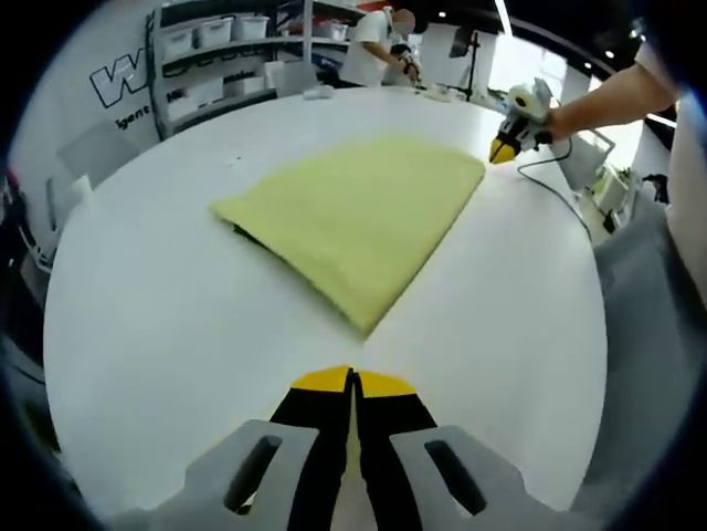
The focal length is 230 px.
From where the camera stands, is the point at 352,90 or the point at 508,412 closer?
the point at 508,412

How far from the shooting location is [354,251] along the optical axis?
194 millimetres

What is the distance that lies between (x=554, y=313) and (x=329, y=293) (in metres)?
0.212

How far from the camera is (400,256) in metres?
0.199

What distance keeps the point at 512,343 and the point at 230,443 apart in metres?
0.188

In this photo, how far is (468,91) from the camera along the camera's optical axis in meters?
1.519

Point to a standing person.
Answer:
(376,45)

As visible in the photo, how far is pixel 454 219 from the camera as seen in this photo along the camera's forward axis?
0.245 meters

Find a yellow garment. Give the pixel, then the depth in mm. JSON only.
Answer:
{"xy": [359, 216], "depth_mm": 229}

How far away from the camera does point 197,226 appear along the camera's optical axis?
218mm

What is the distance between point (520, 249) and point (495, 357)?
5.69 inches

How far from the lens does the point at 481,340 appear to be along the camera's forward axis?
151 millimetres

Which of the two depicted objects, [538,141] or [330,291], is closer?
[330,291]

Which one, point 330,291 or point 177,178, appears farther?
point 177,178

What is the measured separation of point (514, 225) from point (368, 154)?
238 millimetres

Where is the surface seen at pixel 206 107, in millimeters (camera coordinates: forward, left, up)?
(1266, 1221, 1259)

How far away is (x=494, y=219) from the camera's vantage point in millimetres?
254

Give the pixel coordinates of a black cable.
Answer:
[546,186]

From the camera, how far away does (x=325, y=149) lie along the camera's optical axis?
0.355m

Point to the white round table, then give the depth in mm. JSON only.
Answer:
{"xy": [166, 331], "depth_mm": 136}

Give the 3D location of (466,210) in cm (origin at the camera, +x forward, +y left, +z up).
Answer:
(25.9, -13.2, 6.6)
